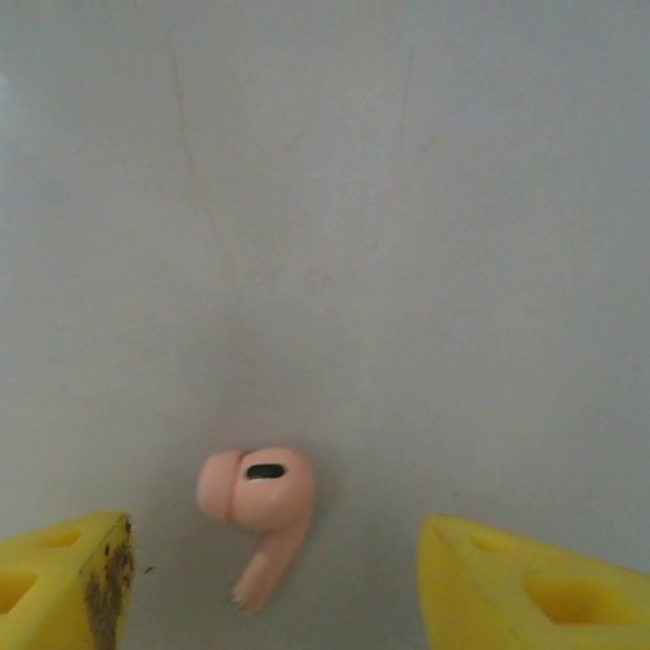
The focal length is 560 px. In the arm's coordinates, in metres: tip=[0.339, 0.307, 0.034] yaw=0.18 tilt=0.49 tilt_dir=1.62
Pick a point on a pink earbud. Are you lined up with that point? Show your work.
Pink earbud: at (262, 489)
Where the gripper would land: (272, 525)
Error right in the image ≈ -0.002 m
Error up in the image ≈ 0.006 m
Image right, in the arm's axes = (cos(yaw), sin(yaw)) = (cos(0.18), sin(0.18)) = (0.984, 0.179)
Image up, in the arm's axes = (-sin(yaw), cos(yaw)) = (-0.179, 0.984)
Move = error right * image right + error up * image up = -0.002 * (0.984, 0.179) + 0.006 * (-0.179, 0.984) = (-0.003, 0.006) m
New position = tip + move = (0.339, 0.307) + (-0.003, 0.006) = (0.336, 0.313) m
Distance to move = sqrt((-0.003)^2 + 0.006^2) = 0.007 m
Lined up (within 0.02 m)? 0.007 < 0.02, so yes
